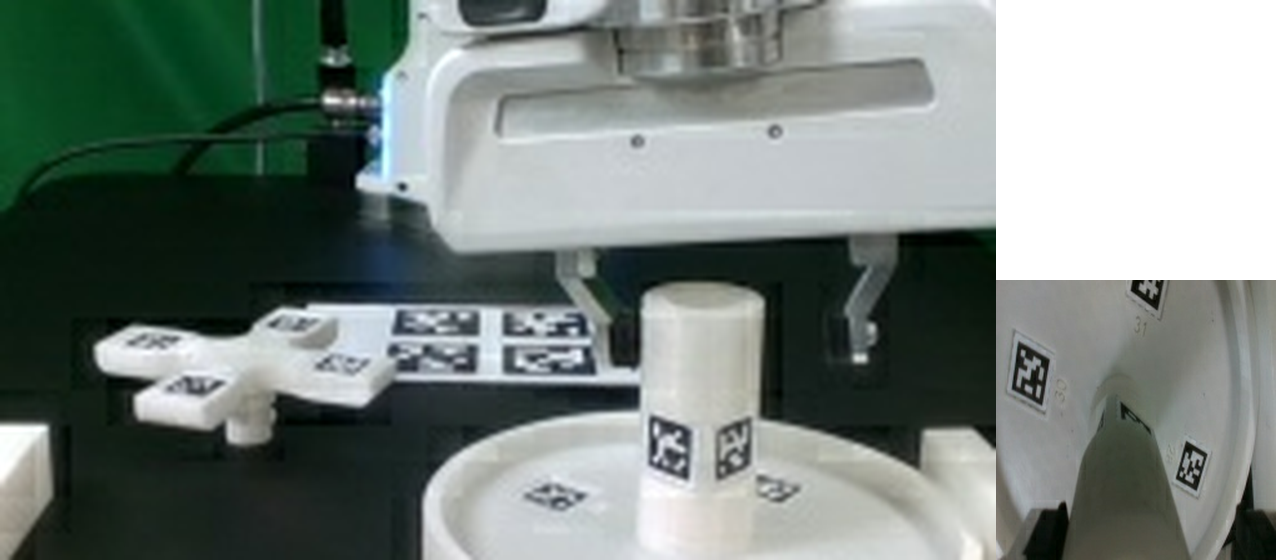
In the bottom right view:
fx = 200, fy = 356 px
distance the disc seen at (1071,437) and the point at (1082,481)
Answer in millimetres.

82

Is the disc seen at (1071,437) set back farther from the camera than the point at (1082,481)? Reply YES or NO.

YES.

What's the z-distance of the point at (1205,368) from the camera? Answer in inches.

5.9

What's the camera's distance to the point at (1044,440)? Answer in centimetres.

14.4

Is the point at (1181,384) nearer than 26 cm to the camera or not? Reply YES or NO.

YES.

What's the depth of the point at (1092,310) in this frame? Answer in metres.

0.133

